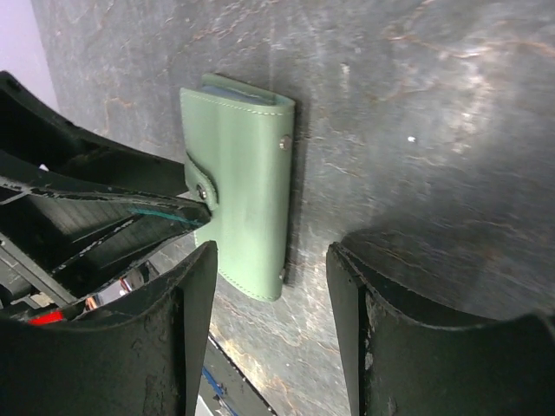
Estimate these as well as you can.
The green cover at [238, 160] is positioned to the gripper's left.
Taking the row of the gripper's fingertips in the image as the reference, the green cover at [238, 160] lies above it.
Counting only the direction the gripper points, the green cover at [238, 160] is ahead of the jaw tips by 3.8 cm.
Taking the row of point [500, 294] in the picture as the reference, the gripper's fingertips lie above it.
